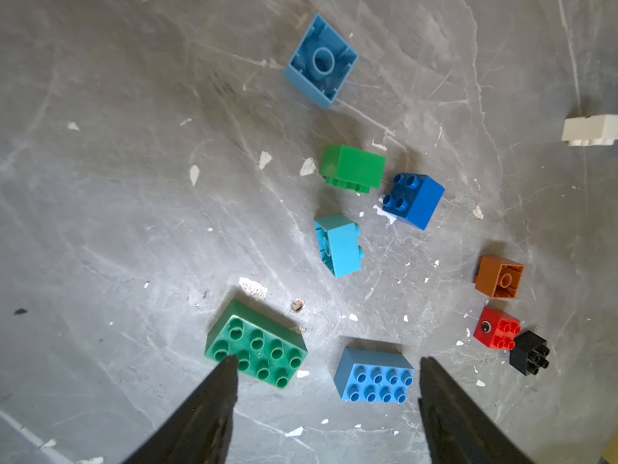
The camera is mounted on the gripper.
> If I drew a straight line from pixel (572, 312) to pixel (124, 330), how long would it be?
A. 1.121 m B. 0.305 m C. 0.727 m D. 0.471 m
D
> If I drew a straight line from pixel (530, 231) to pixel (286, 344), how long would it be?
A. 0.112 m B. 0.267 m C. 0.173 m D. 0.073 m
B
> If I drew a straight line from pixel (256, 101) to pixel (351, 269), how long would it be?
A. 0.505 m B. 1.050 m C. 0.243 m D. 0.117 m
D
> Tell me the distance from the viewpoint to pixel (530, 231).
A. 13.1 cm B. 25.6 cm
B
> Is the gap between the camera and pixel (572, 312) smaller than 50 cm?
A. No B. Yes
B
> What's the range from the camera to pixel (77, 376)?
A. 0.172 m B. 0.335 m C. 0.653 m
A
